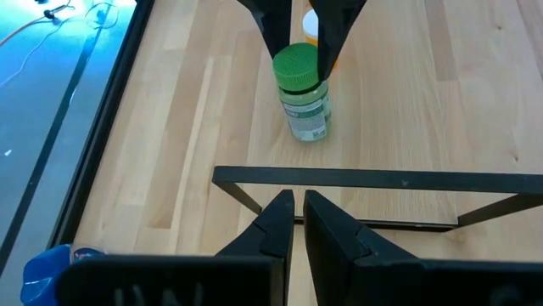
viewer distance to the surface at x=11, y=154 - 49 centimeters.
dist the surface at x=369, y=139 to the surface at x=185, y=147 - 26 centimeters.
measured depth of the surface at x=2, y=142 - 50 centimeters.
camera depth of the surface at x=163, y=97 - 46 centimeters.
